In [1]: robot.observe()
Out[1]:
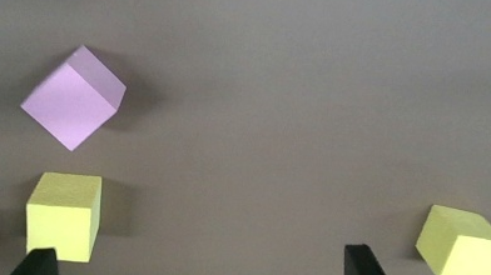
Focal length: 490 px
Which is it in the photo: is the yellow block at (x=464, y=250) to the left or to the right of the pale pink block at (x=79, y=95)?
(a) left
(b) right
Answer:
b
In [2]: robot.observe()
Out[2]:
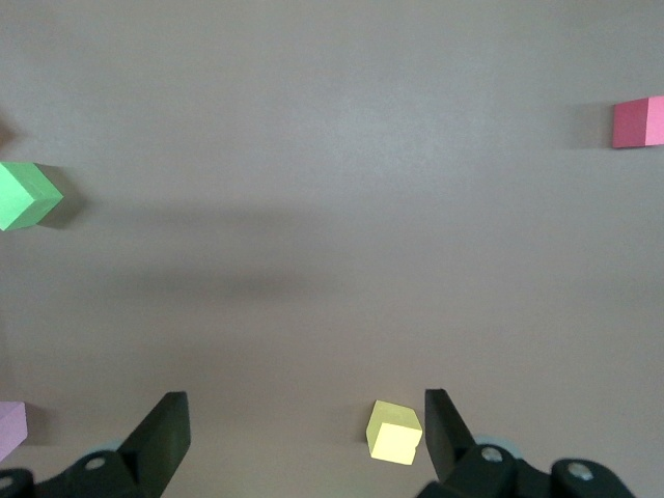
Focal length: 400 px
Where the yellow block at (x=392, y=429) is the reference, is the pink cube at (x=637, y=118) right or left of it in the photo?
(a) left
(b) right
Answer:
b
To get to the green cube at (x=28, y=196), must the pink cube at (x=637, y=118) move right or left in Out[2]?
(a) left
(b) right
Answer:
a
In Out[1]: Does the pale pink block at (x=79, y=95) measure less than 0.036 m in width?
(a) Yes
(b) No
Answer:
b
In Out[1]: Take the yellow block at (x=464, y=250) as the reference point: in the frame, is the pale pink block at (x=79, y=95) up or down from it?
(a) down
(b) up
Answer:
b
